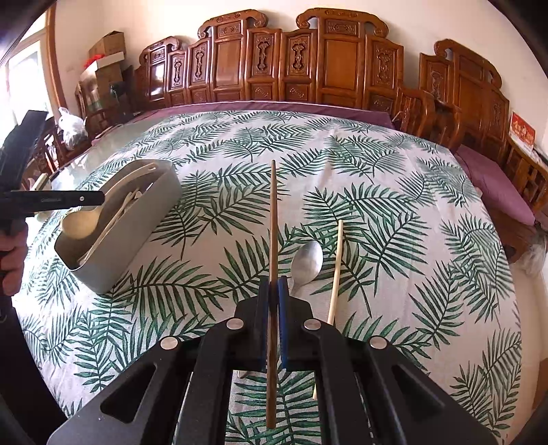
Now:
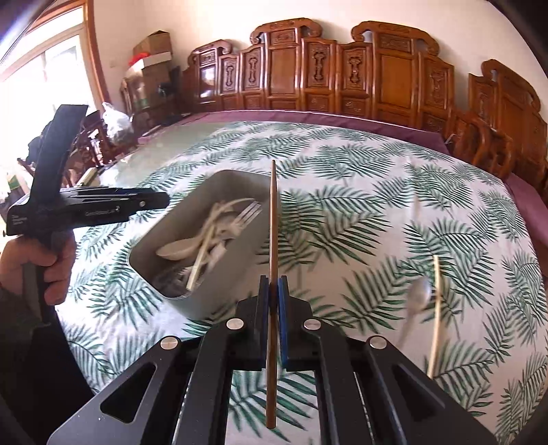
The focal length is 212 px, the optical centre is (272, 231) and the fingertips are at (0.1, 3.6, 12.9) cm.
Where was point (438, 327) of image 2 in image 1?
[335, 300]
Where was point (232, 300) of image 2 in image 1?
[128, 274]
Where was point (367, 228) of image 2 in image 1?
[260, 198]
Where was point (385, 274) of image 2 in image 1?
[271, 242]
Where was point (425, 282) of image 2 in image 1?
[312, 248]
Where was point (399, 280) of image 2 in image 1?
[287, 248]
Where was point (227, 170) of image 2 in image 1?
[139, 160]
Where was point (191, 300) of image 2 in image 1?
[94, 275]
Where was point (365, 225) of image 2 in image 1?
[258, 195]
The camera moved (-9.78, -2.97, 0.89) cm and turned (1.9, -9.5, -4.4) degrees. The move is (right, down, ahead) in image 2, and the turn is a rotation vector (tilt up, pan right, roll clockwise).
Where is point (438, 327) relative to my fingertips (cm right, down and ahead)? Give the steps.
Same point in image 1: (335, 300)
Lens distortion: too large to triangulate
Depth ≈ 15.7 cm
Right of the camera ≈ 17.8 cm
Down from the camera ≈ 10.4 cm
Offset = (right, down, depth) − fingertips = (17.8, 10.4, 15.7) − (0.1, 3.6, 12.9) = (17.7, 6.8, 2.8) cm
Is that point where the fingertips would close? no
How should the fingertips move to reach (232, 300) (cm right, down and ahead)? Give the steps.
Same point in image 1: (128, 274)
Lens distortion: too large to triangulate
Depth ≈ 22.5 cm
Right of the camera ≈ -4.5 cm
Down from the camera ≈ 7.7 cm
Offset = (right, down, depth) − fingertips = (-4.5, 7.7, 22.5) − (0.1, 3.6, 12.9) = (-4.6, 4.1, 9.6) cm
Is that point where the fingertips would close? no
